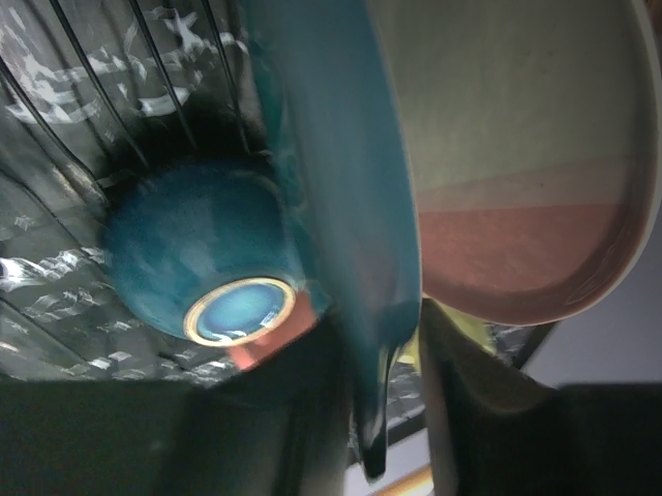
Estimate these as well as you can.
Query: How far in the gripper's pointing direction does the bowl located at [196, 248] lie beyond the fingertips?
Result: about 6.2cm
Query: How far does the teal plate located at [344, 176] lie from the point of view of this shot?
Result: about 11.1cm
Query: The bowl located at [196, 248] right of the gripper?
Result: no
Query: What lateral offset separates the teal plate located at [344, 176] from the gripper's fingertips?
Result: left 1.0cm
